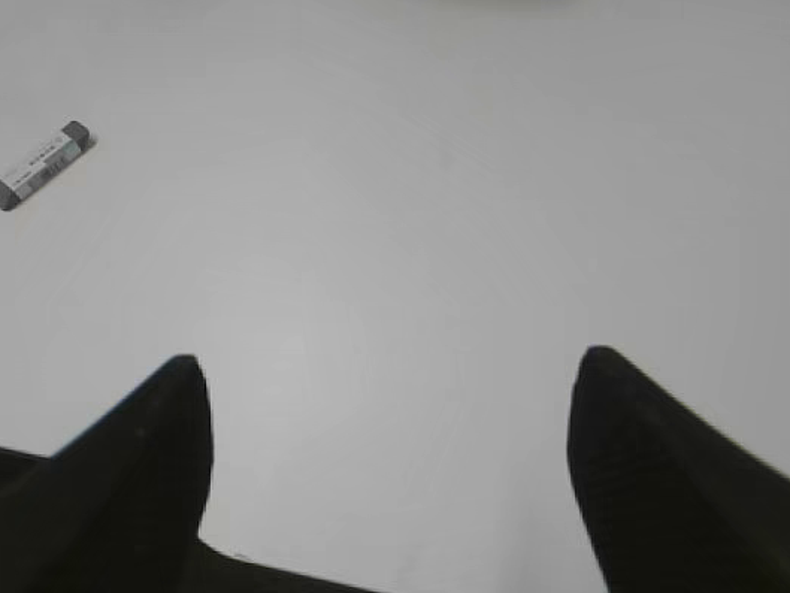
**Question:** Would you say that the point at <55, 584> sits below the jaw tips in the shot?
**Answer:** Yes.

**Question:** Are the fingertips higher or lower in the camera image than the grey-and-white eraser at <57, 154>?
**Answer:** Lower.

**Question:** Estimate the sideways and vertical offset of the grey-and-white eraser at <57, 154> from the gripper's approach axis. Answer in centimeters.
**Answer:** Left 18.6 centimeters and down 4.9 centimeters.

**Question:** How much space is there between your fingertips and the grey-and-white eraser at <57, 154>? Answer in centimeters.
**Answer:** Roughly 36.9 centimeters.

